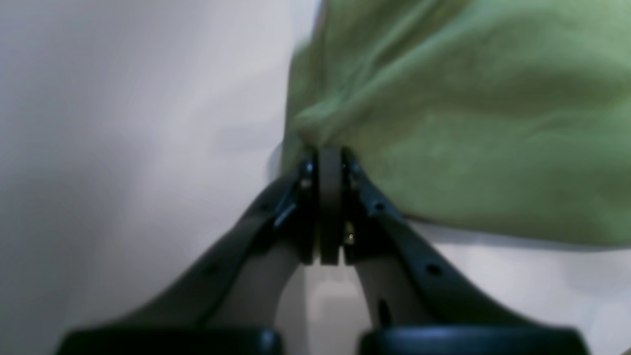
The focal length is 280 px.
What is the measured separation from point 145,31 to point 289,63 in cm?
7.4

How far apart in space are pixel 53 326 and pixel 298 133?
0.408 feet

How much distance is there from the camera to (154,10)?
0.149 meters

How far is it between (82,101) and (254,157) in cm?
8.3

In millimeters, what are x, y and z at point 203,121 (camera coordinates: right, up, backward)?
(-54, 27, -137)

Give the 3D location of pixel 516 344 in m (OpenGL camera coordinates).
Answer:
(0.027, -0.022, -0.036)

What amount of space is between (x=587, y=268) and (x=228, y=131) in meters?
0.218

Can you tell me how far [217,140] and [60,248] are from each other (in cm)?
7.7

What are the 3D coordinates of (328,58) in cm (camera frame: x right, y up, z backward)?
(0.7, 6.0, -14.0)

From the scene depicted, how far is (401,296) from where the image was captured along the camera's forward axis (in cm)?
6.5

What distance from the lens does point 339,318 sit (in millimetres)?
126

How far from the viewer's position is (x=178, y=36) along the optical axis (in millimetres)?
147

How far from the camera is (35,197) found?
0.392 ft

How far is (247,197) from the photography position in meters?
0.131

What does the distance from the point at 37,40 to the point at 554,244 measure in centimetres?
29.1

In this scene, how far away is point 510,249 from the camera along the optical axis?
0.490 ft

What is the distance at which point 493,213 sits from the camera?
5.42 inches

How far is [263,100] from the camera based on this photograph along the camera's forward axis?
5.70 inches
